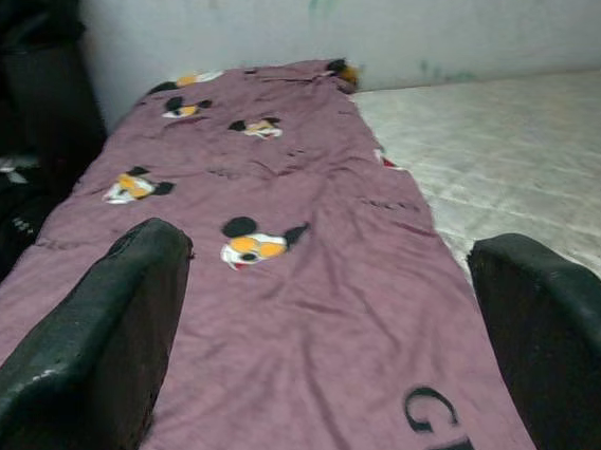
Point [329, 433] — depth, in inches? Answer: 14.1 inches.
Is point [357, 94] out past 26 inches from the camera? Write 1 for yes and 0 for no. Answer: 1
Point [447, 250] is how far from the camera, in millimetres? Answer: 584 millimetres.
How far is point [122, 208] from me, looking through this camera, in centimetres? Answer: 75.7 centimetres.
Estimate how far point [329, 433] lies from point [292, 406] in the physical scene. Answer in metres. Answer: 0.042 metres.
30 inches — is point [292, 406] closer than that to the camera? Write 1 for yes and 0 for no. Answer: 1
